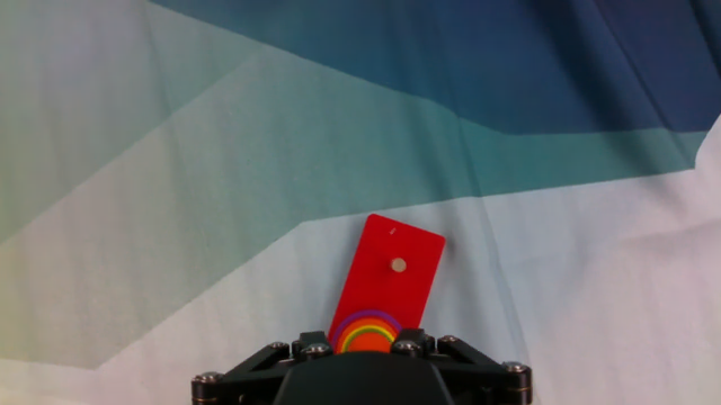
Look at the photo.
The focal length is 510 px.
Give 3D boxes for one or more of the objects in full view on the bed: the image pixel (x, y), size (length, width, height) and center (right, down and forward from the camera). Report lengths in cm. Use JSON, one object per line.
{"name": "red rectangular card", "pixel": [394, 266], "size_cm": [8.8, 5.9, 6.5], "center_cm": [2.0, 5.5, 33.9]}

